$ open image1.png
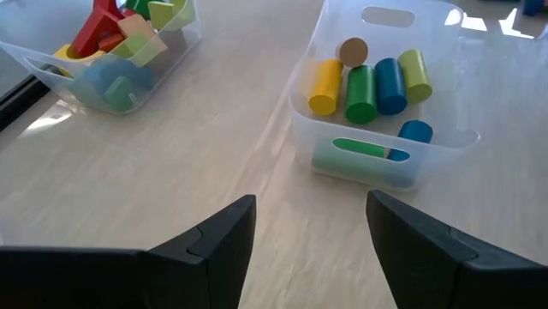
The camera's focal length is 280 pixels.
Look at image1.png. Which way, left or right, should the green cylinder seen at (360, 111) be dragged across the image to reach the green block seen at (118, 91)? left
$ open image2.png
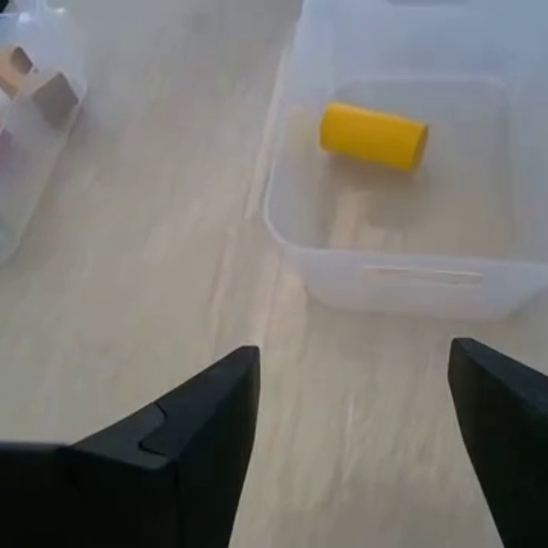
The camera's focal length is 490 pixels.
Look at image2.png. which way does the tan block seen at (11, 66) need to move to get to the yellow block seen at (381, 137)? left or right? right
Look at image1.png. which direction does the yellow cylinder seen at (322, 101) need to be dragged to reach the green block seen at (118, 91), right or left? left
